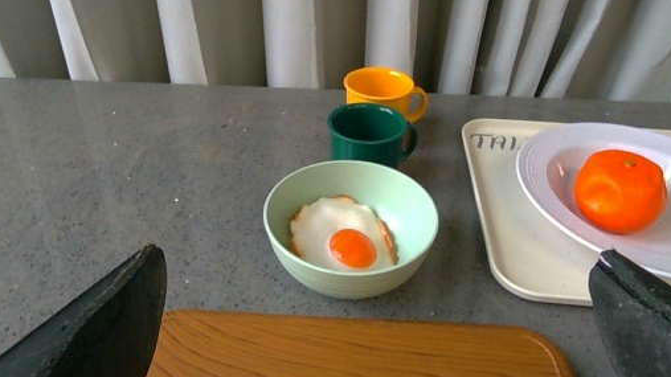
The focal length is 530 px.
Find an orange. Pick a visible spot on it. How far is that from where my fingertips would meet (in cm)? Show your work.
Where the fingertips would meet: at (372, 263), depth ≈ 10.2 cm
Orange: at (620, 185), depth ≈ 42.3 cm
Ahead = object depth - fingertip depth = 42.3 - 10.2 = 32.1 cm
Right of the fingertips ≈ 22.8 cm
Down from the fingertips ≈ 0.6 cm
Distance = √(ahead² + right² + down²) = √(32.1² + 22.8² + 0.6²) = 39.4 cm
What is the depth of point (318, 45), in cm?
65.4
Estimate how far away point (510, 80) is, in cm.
66.6
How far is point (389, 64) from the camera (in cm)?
65.9
